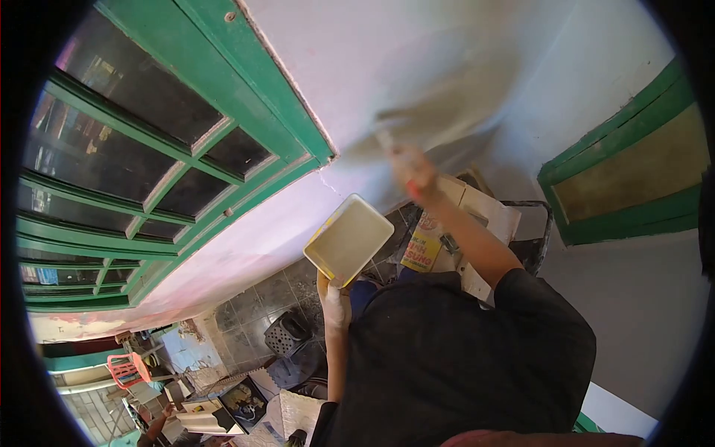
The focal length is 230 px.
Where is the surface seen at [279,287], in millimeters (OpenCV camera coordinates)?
(-631, 458, 1526)

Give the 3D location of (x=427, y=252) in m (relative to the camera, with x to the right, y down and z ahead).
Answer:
(0.192, 0.089, 0.701)

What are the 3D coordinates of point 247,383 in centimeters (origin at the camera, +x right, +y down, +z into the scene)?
(-78.0, 104.2, 107.7)

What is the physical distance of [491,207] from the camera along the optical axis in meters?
0.70

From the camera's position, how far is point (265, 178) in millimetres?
477

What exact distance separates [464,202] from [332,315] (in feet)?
1.78

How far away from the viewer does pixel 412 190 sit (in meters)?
0.43

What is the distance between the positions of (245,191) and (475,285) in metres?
0.71

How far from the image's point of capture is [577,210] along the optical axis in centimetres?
63.4

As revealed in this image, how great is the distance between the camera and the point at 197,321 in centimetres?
157.7

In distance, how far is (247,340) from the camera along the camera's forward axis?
1487mm

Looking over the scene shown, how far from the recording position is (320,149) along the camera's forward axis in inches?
18.85

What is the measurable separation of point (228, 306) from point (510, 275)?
1928mm

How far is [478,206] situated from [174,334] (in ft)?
9.78

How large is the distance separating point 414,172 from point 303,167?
26.0 cm

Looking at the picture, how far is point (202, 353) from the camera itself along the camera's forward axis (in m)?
1.56

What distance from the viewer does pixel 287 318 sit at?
135.3cm
